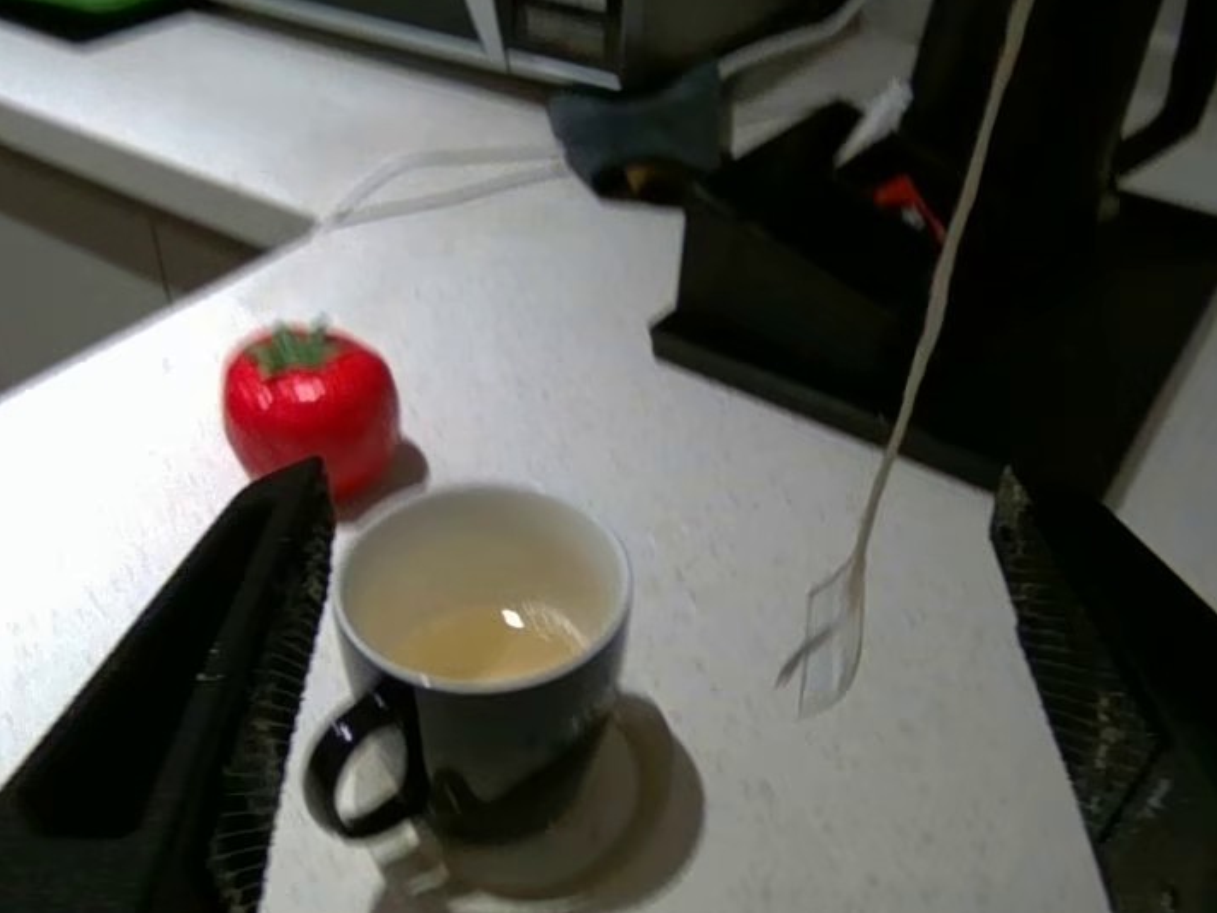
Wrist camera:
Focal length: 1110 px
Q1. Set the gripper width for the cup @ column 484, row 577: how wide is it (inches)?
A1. 3.3 in

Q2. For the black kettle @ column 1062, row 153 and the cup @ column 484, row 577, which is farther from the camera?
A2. the black kettle

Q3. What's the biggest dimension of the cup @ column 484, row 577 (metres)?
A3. 0.120 m

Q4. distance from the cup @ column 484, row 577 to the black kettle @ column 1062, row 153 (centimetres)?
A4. 45.5 cm

